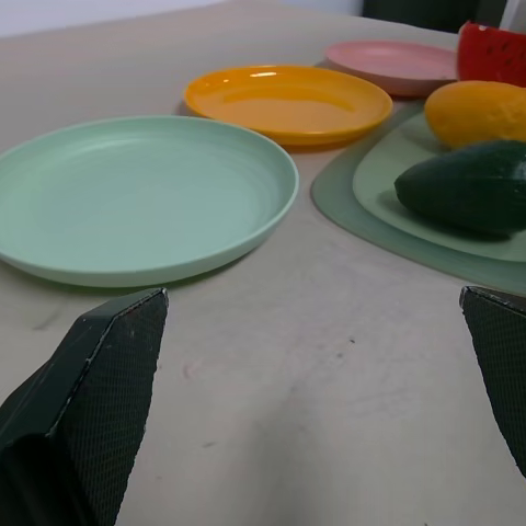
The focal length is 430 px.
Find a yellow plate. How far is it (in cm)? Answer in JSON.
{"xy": [296, 104], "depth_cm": 41.5}
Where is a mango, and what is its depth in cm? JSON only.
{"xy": [469, 112], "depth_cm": 30.8}
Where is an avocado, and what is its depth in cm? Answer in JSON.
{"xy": [493, 186], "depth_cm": 22.2}
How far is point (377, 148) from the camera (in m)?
0.342
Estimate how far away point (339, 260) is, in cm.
23.6
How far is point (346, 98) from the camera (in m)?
0.422
